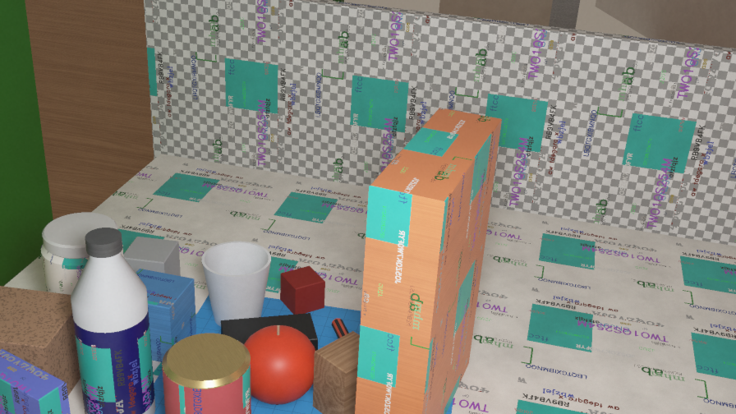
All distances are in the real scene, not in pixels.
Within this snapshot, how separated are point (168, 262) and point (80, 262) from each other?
15.4cm

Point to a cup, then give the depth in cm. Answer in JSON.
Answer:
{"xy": [236, 289], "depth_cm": 91.6}

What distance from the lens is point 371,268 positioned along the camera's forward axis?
0.682m

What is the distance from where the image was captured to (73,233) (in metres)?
0.856

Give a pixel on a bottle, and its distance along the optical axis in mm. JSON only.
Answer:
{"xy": [112, 330], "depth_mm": 744}

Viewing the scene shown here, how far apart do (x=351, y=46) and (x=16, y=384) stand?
25.72 inches

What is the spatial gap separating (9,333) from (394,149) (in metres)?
0.619

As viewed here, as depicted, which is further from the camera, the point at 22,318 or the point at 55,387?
the point at 22,318

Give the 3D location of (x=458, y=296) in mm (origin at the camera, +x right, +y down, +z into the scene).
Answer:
(82, 81, 774)

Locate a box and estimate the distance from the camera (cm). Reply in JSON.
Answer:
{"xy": [425, 265], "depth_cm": 66.3}

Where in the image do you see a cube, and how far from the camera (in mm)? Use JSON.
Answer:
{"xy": [302, 290], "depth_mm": 968}

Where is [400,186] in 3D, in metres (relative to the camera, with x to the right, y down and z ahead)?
(0.025, -0.016, 0.653)

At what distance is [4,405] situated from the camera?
758 millimetres

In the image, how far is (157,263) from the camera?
972mm

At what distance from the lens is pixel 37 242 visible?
145.4cm

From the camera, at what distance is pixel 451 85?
118.6cm

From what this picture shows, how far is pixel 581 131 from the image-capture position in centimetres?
116.9

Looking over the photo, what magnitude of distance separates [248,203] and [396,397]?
55.3 centimetres

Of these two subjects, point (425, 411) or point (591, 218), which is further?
point (591, 218)

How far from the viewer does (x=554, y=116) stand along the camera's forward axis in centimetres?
116.9

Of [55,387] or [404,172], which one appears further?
[55,387]
